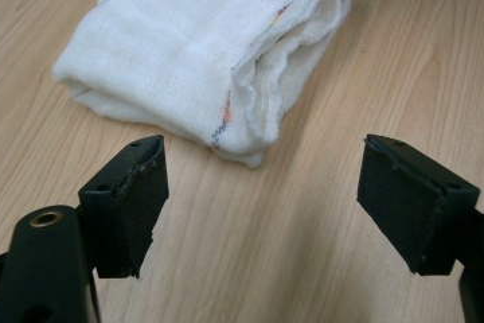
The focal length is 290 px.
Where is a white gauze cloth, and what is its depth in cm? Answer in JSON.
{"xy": [195, 67], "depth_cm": 15.0}
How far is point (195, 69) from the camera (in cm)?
15.0
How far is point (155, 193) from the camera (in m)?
0.09
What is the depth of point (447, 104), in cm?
15.3
